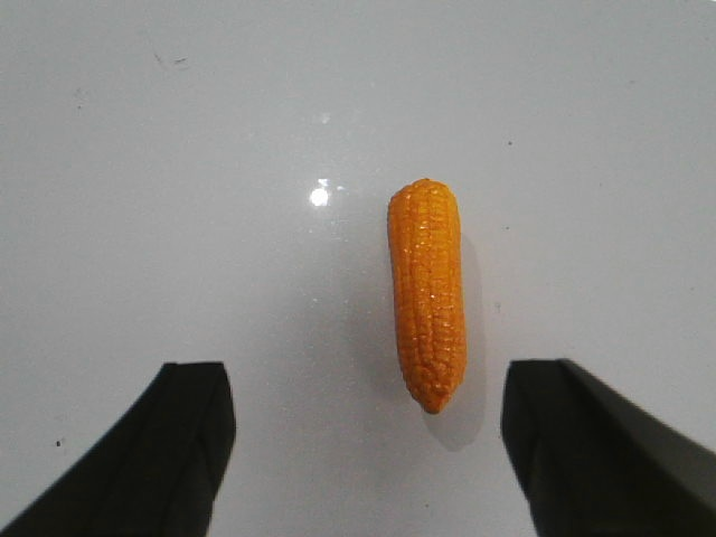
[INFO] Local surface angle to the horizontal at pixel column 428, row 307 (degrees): 5°
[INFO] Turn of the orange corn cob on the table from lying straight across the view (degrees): 88°
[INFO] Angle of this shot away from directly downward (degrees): 24°
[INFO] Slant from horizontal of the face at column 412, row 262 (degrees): 20°
